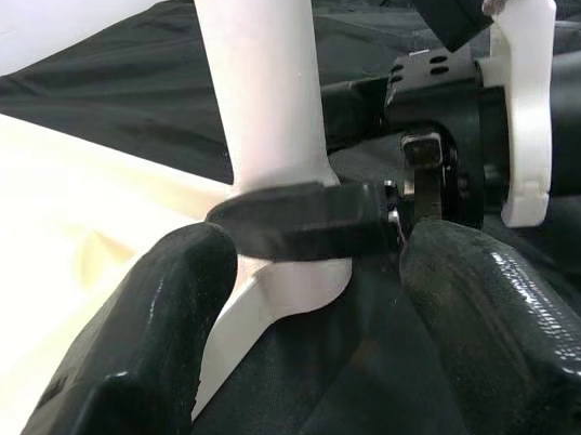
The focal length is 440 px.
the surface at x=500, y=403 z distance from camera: 6.3 cm
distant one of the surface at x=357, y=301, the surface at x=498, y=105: The surface at x=357, y=301
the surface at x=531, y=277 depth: 6.9 cm
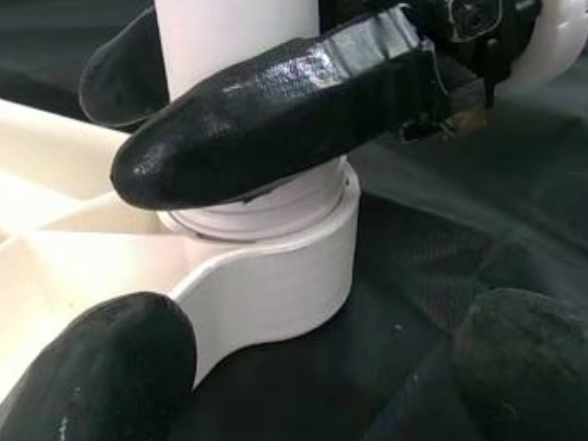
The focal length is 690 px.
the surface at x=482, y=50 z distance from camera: 14.3 cm
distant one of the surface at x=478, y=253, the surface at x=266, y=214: The surface at x=478, y=253
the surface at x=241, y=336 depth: 16.3 cm
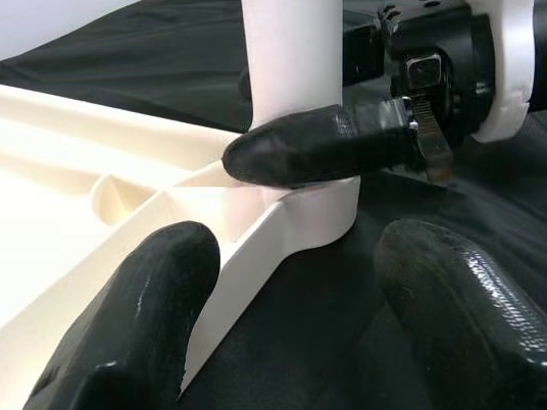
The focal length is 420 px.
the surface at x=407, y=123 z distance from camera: 14.3 cm
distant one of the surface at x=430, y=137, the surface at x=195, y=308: The surface at x=430, y=137
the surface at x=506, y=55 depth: 14.6 cm
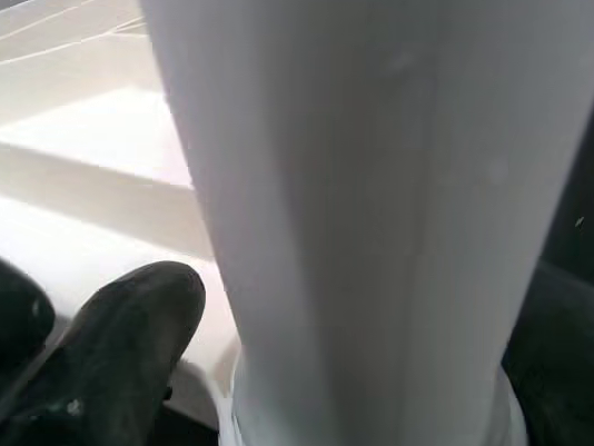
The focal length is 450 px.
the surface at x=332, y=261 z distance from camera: 4.6 cm
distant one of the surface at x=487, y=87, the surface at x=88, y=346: The surface at x=88, y=346
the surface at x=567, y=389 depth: 6.2 cm
